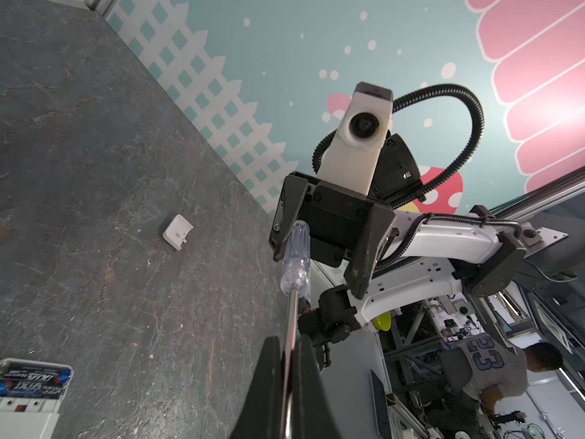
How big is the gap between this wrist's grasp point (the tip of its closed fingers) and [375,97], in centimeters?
16.8

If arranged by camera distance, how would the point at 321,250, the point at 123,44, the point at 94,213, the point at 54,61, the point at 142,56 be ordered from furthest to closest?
the point at 142,56 > the point at 123,44 > the point at 54,61 > the point at 94,213 > the point at 321,250

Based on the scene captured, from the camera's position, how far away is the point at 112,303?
27.9 centimetres

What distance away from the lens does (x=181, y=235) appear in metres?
0.405

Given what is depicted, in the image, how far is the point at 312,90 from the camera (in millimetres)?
597

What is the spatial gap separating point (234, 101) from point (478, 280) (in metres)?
0.627

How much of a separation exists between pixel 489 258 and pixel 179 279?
483mm

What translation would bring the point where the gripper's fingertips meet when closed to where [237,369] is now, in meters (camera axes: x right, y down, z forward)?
(-0.082, 0.168, 0.287)

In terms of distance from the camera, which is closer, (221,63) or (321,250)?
(321,250)

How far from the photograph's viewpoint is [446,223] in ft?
1.274

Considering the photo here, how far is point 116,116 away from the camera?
41.0cm

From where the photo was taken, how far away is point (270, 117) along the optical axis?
0.636m

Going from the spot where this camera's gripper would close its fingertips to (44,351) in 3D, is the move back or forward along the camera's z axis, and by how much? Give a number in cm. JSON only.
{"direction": "forward", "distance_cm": 12.3}

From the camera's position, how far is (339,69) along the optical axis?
22.56 inches

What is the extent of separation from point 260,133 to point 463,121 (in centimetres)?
51.0

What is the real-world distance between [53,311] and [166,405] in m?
0.152

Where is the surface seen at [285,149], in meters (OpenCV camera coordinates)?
(-0.022, -0.183, 0.673)

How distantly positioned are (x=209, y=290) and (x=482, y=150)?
0.725m

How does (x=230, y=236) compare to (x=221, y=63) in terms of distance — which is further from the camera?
(x=221, y=63)

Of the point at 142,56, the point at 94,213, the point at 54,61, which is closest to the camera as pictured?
the point at 94,213

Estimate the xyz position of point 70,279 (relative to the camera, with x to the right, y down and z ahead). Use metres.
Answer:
(-0.238, 0.060, 0.256)

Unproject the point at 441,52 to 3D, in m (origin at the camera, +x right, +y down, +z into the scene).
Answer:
(0.330, -0.347, 0.546)

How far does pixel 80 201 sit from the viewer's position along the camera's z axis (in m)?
0.299

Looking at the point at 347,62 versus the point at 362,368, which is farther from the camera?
the point at 362,368

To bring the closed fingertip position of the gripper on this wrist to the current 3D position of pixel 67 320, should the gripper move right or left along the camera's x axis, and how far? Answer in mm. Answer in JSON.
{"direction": "left", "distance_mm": 221}

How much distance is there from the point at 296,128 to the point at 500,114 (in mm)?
492

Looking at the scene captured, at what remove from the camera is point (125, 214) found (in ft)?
1.125
